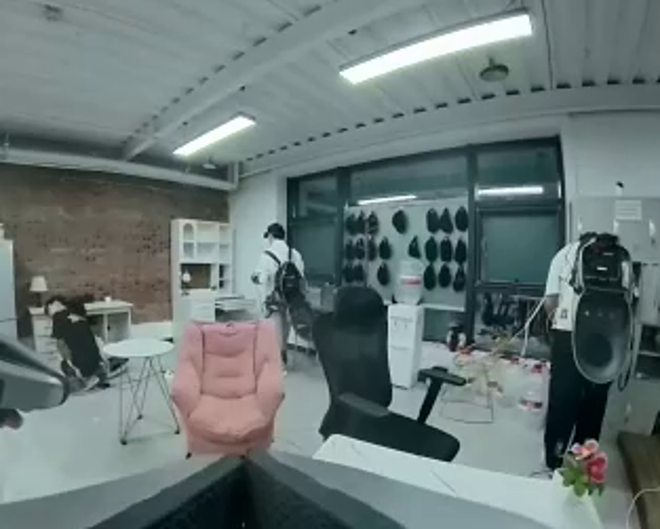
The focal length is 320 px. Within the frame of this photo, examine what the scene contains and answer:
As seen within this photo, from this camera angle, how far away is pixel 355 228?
4408mm

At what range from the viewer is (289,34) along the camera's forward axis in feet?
6.58

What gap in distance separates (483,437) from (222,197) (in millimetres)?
4790

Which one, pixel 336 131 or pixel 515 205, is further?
pixel 336 131

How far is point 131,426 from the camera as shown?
1.90 m

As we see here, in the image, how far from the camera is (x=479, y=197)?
361.0 cm

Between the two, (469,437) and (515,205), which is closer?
(469,437)

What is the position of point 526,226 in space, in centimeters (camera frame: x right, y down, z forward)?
(210.5, -42.0, 332.9)

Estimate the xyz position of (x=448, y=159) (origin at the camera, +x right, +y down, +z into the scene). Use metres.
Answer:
(1.433, -1.251, 3.809)

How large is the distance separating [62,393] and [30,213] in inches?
165.96

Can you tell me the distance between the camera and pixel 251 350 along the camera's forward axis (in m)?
2.03

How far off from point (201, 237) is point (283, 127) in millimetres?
2060

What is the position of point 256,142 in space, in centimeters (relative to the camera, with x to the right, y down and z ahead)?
(-94.9, -168.7, 416.0)

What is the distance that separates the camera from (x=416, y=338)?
11.200 feet

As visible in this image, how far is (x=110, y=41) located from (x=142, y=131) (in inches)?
63.45

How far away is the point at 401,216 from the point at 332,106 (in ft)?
5.18

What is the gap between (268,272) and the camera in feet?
10.24

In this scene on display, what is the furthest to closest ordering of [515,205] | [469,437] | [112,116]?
[515,205] → [112,116] → [469,437]

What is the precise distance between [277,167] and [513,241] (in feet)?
10.57

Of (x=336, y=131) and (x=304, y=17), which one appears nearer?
(x=304, y=17)

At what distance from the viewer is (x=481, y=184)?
359.9 cm

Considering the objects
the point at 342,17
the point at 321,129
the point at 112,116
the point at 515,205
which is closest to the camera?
the point at 342,17

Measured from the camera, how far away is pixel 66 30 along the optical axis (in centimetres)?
144.8
